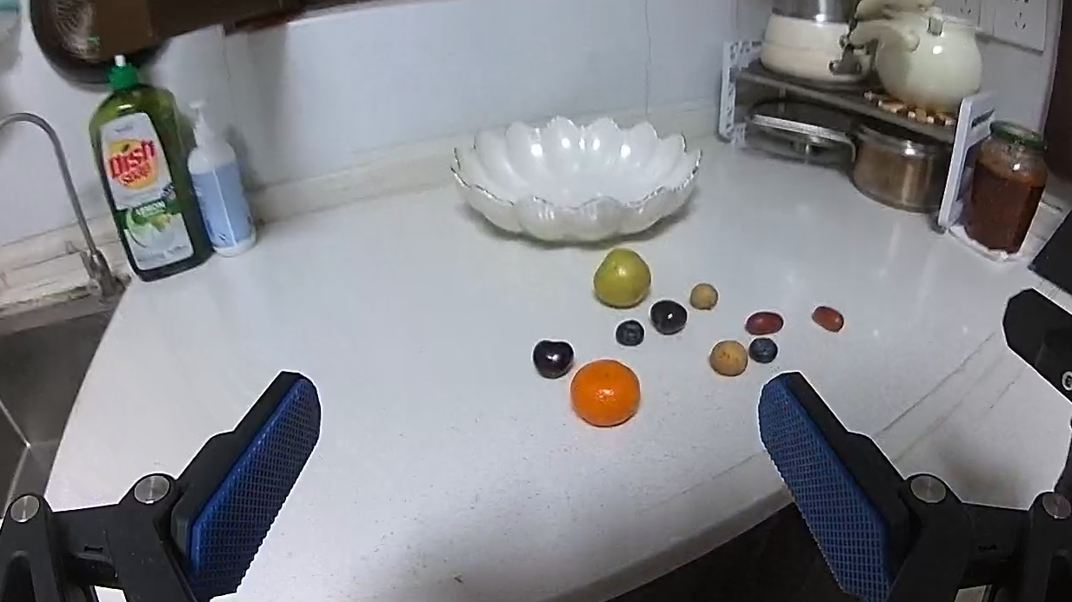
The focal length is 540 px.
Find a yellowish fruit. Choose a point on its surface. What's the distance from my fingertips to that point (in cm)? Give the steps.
Where the fingertips would meet: pixel (538, 361), depth ≈ 13.1 cm
Yellowish fruit: pixel (624, 278), depth ≈ 42.5 cm
Forward = object depth - fingertip depth = 42.5 - 13.1 = 29.4 cm
Right of the fingertips ≈ 6.9 cm
Down from the fingertips ≈ 1.0 cm
Distance = √(forward² + right² + down²) = √(29.4² + 6.9² + 1.0²) = 30.2 cm
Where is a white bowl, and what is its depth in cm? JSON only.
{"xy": [562, 180], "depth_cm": 67.9}
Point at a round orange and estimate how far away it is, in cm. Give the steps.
Location: (605, 392)
Opposite edges: (570, 392), (640, 392)
Apparent span = 640 - 570 = 70 px
Real span ≈ 4.4 cm
Distance from the camera = focal length · real span / apparent span = 540 · 4.4 / 70 = 33.9 cm
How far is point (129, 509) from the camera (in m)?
0.057
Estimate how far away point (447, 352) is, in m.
0.402
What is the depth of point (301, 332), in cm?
42.6
